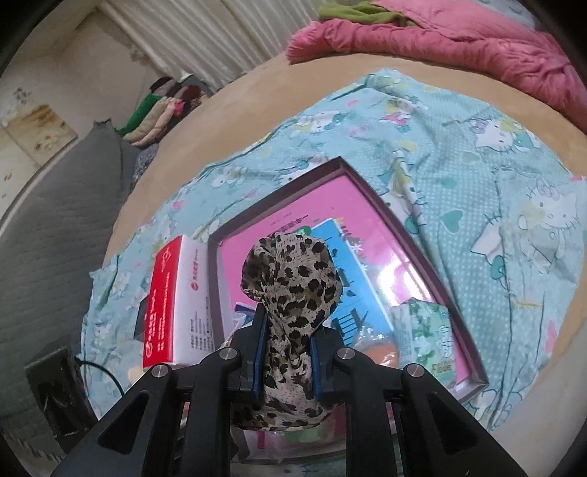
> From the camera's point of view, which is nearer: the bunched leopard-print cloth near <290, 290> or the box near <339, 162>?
the bunched leopard-print cloth
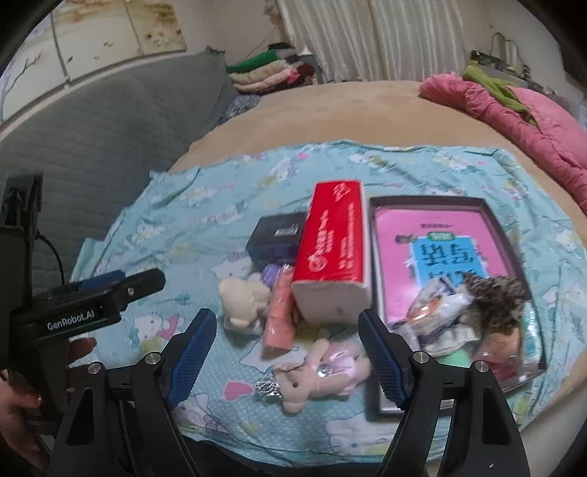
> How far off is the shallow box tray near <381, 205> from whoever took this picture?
approx. 340 millimetres
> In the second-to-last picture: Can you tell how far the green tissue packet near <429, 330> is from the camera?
approx. 124 millimetres
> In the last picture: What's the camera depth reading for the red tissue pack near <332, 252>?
approx. 222 millimetres
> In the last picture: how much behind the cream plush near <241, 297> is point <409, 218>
approx. 72 millimetres
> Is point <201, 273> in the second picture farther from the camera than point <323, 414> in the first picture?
yes
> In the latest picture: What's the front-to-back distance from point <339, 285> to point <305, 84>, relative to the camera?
approx. 1318 millimetres
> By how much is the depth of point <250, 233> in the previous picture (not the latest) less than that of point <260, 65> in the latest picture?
1051 millimetres
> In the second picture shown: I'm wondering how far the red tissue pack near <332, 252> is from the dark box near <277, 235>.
approx. 98 millimetres
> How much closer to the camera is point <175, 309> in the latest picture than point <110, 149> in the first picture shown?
798 millimetres
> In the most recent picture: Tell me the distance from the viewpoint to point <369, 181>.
approx. 432 millimetres
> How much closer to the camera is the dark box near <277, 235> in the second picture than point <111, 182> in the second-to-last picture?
731 millimetres
